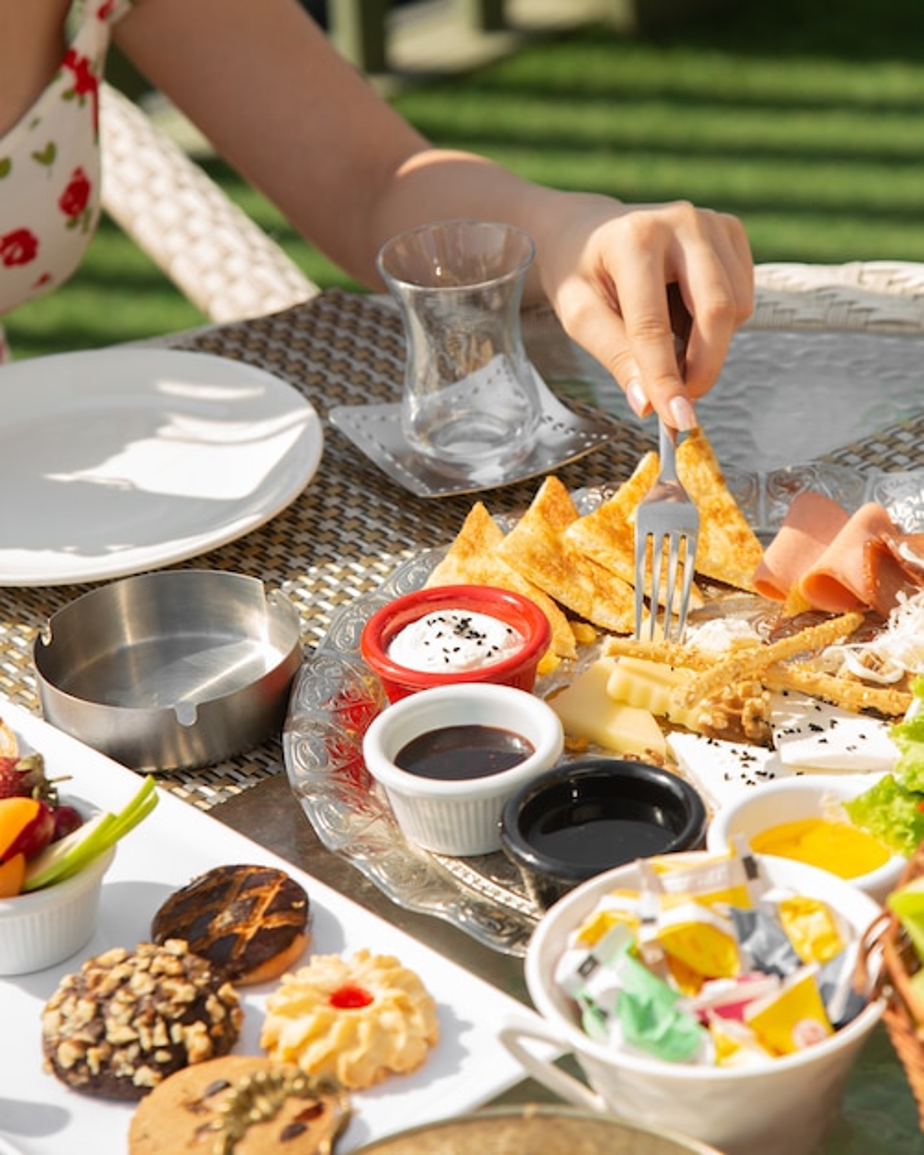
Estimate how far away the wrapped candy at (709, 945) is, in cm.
79.2
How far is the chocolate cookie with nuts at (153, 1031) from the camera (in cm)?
83.9
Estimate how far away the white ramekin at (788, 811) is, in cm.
89.3
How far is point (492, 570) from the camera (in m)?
1.08
